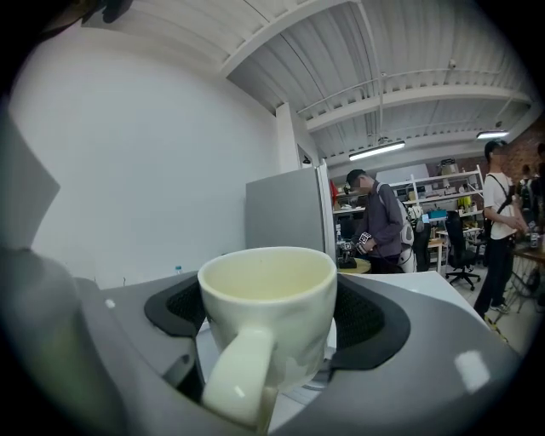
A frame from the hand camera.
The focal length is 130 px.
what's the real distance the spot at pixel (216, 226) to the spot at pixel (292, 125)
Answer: 1.468 m
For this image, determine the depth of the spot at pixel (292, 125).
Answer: 1.400 m
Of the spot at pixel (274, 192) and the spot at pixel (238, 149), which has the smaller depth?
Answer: the spot at pixel (274, 192)
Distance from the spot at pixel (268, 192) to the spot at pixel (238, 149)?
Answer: 0.535 m
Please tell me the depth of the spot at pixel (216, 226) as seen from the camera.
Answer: 0.783 m
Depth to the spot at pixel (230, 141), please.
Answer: 0.935 m
